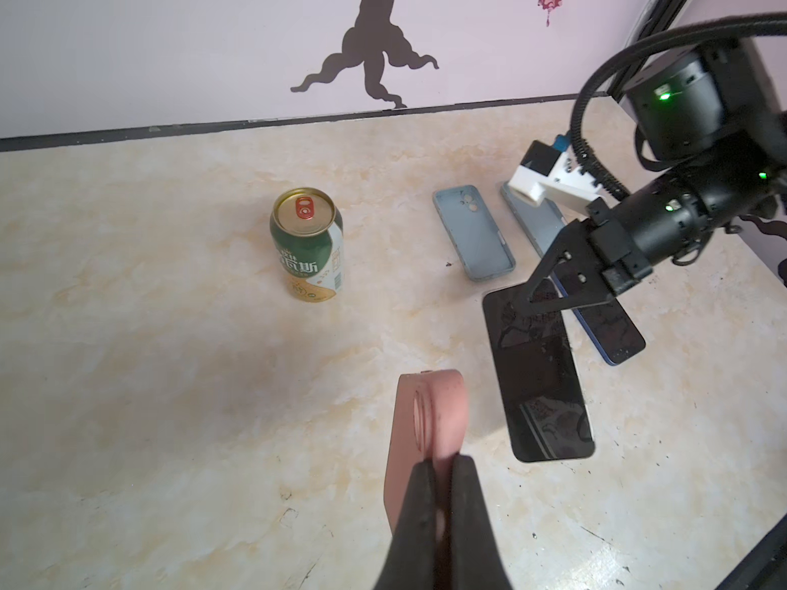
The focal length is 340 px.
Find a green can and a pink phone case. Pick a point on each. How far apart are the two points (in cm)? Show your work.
Green can: pixel (306, 217), depth ≈ 30.6 cm
Pink phone case: pixel (430, 419), depth ≈ 9.7 cm
Difference across the image ≈ 15.0 cm
Depth difference = 30.6 - 9.7 = 20.9 cm
Total distance = sqrt(difference across the image^2 + depth difference^2) = sqrt(15.0^2 + 20.9^2) = 25.7 cm
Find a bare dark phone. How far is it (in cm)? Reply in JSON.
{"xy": [615, 335], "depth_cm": 45.2}
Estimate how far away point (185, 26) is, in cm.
41.2
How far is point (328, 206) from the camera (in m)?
0.32
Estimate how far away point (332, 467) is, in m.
0.32
